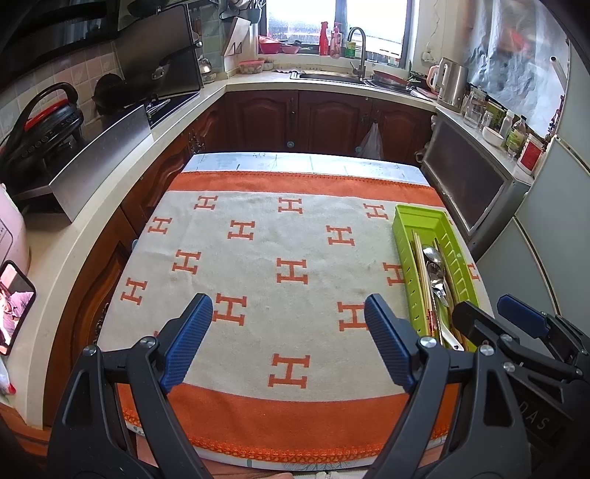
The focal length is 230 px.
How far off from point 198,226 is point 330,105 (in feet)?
2.928

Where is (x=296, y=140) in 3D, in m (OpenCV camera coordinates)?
(0.036, -0.466, 1.102)

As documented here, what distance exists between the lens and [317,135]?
1.073m

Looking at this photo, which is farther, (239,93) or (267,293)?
(239,93)

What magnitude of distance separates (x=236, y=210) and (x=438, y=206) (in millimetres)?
464

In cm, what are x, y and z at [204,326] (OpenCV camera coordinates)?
(-4.4, 4.9, 10.3)

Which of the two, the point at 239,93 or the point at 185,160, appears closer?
the point at 185,160

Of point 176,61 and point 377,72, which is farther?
point 377,72

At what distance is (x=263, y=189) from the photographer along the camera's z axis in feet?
1.554

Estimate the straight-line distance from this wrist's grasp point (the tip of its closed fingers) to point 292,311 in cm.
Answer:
18.3

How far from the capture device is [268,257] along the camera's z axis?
357 millimetres

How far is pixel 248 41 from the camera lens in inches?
39.35

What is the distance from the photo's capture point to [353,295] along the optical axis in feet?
1.029

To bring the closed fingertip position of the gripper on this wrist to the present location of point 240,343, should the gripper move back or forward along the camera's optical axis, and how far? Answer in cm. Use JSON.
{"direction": "forward", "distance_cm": 13.2}

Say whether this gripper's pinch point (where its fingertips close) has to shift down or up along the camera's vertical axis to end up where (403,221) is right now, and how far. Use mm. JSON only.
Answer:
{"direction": "up", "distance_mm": 54}

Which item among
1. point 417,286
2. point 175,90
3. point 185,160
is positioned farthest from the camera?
point 175,90

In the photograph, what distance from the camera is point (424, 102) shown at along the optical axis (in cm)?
87.1

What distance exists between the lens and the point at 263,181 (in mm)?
491

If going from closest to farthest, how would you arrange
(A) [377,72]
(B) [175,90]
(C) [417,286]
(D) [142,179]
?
1. (C) [417,286]
2. (D) [142,179]
3. (B) [175,90]
4. (A) [377,72]

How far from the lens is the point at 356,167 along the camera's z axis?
551 millimetres

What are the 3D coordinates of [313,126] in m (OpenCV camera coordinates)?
(0.123, -0.524, 1.043)

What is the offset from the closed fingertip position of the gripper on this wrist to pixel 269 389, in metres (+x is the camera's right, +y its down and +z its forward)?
(-0.024, 0.155, 0.093)

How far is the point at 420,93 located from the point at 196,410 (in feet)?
5.443

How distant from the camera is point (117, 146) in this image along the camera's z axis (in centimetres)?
37.6

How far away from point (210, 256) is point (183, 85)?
0.895 metres

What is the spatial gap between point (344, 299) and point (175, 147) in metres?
0.606

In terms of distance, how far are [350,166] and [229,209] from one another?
0.329 metres
